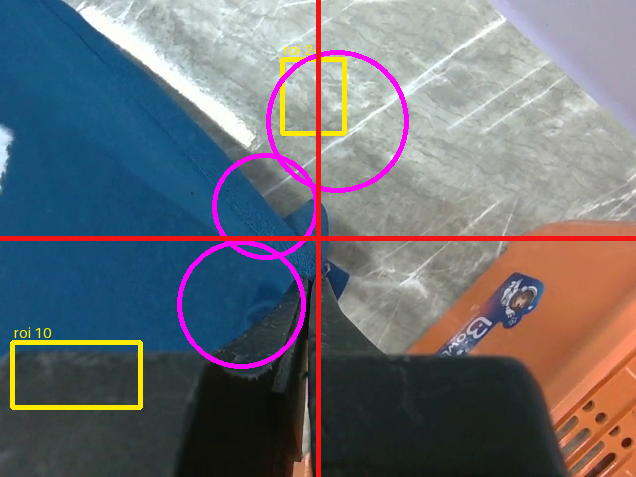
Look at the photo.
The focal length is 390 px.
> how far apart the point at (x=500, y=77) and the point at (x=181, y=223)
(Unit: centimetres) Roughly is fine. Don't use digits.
Twenty-five centimetres.
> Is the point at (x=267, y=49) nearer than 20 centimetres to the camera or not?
No.
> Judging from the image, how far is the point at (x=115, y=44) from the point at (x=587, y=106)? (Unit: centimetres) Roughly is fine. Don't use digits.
Thirty-five centimetres.
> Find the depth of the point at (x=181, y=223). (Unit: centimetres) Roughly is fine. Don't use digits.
Twenty-six centimetres.
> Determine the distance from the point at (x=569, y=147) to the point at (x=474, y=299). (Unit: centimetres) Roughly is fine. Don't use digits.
Fifteen centimetres.
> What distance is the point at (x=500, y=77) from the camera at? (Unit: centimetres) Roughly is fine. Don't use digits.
Twenty-nine centimetres.
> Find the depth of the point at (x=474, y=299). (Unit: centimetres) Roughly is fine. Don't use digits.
Twenty-six centimetres.
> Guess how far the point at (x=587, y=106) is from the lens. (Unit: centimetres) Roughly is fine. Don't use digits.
Thirty centimetres.
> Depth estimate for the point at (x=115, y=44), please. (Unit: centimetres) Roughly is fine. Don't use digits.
Twenty-eight centimetres.
